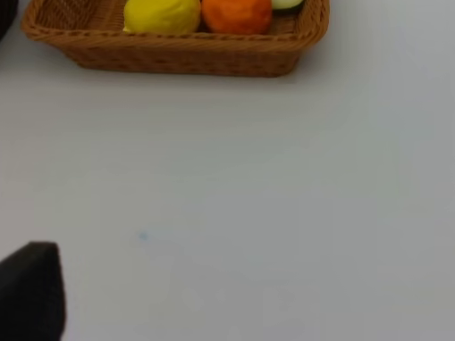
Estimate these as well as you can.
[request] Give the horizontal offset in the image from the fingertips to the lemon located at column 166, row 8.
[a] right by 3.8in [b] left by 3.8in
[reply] b
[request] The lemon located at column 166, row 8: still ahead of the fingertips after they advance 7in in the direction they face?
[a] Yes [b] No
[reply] a
